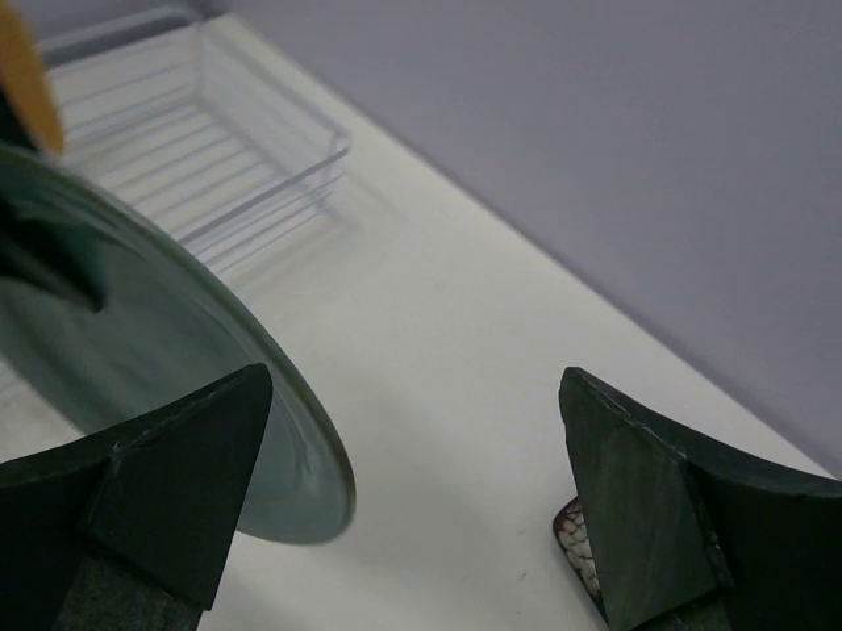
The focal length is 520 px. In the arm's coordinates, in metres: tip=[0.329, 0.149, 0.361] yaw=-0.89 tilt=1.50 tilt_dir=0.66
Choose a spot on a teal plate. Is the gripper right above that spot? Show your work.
Teal plate: pixel (171, 331)
Going straight down, the gripper lands at: (348, 573)
Gap right in the image ≈ -0.091 m
Gap up in the image ≈ 0.043 m
Image right, in the arm's axes = (cos(yaw), sin(yaw)) = (cos(-0.89), sin(-0.89)) = (0.629, -0.777)
Image up, in the arm's axes = (-sin(yaw), cos(yaw)) = (0.777, 0.629)
Move = gap right × image right + gap up × image up = -0.091 × (0.629, -0.777) + 0.043 × (0.777, 0.629) = (-0.024, 0.098) m
Target = tip + move = (0.329, 0.149) + (-0.024, 0.098) = (0.305, 0.247) m
Distance to move = √((-0.024)² + 0.098²) = 0.101 m
Lined up (within 0.02 m)? 0.101 ≥ 0.02, so no
